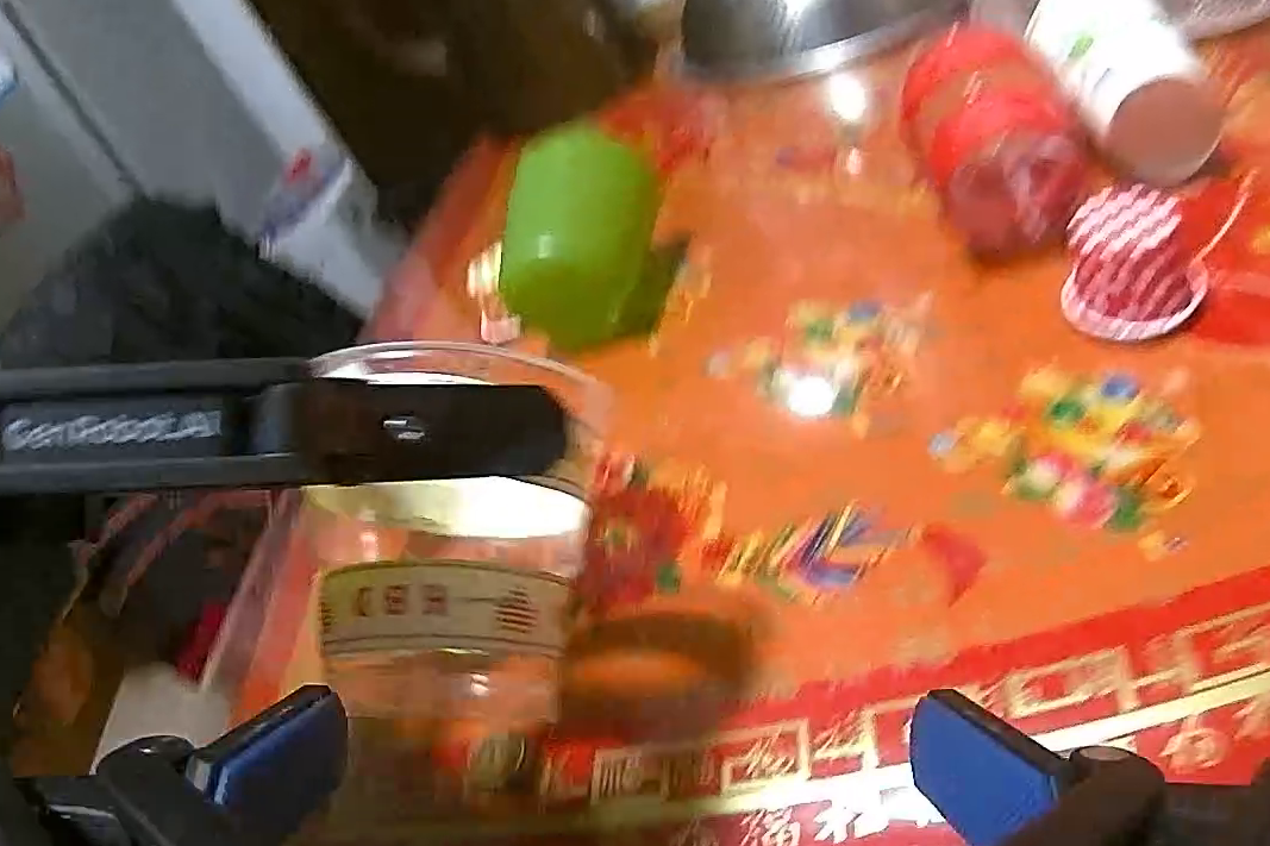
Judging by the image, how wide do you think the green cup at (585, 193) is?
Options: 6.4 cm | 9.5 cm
6.4 cm

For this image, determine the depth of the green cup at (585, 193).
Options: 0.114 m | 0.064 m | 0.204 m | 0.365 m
0.365 m

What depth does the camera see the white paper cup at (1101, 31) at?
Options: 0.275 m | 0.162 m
0.275 m

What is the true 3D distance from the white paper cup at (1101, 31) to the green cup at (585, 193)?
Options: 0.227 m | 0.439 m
0.227 m

